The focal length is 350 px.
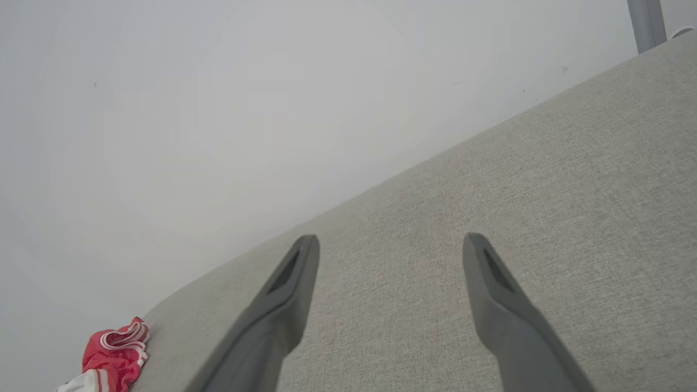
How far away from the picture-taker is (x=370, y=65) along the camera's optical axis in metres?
0.54

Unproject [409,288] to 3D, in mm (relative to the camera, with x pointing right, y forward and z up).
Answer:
(49, 281, -73)

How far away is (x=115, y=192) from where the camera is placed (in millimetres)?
759

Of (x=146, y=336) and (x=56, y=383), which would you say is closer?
(x=146, y=336)

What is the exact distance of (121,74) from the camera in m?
0.61

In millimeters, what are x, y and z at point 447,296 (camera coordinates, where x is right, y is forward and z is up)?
(71, 251, -72)

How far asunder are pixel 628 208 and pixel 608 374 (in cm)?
10.8

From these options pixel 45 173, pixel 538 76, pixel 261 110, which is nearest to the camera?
pixel 538 76

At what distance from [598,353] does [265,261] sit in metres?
0.41

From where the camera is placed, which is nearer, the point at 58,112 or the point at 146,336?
the point at 146,336

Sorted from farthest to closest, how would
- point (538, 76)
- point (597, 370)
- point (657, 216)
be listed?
1. point (538, 76)
2. point (657, 216)
3. point (597, 370)

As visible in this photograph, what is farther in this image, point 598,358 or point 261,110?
point 261,110

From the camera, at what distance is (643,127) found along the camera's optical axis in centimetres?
25.3

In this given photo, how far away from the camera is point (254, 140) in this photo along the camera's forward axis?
64.5 cm

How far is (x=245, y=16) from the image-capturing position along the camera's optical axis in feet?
1.74

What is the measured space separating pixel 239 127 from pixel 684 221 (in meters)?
0.60

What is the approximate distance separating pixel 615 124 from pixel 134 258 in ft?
3.13

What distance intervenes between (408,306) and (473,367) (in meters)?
0.07

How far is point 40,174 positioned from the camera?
2.503 feet

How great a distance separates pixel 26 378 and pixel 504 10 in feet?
4.11

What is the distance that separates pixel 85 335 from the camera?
1.00 metres

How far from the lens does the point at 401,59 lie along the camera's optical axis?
1.741 feet

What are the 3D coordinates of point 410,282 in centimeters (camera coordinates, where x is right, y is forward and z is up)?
(5.0, 28.5, -7.0)
